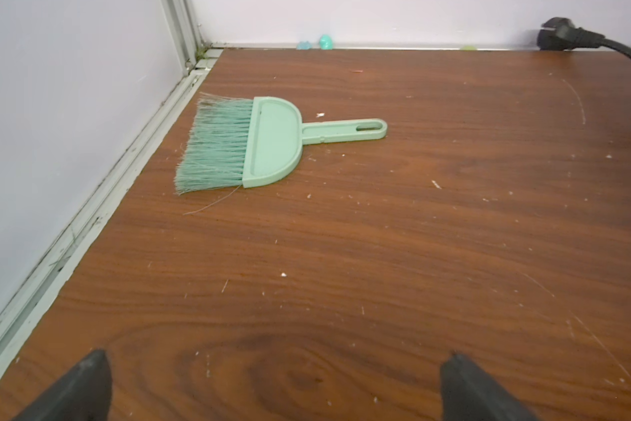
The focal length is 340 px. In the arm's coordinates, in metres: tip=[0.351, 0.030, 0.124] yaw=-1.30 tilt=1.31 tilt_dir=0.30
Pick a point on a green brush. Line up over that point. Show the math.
Green brush: pixel (260, 142)
Going straight down, the gripper lands: below the picture
Error right in the picture ≈ -0.021 m
Error up in the picture ≈ 0.216 m
Picture right, in the arm's axes = (cos(yaw), sin(yaw)) = (cos(-1.30), sin(-1.30)) = (0.267, -0.964)
Picture up, in the arm's axes = (-sin(yaw), cos(yaw)) = (0.964, 0.267)
Move = error right × picture right + error up × picture up = -0.021 × (0.267, -0.964) + 0.216 × (0.964, 0.267) = (0.203, 0.078) m
New position = tip + move = (0.351, 0.030) + (0.203, 0.078) = (0.554, 0.108) m
Distance to move = √(0.203² + 0.078²) = 0.217 m
Lined up before the move (within 0.02 m)? 0.217 ≥ 0.02, so no
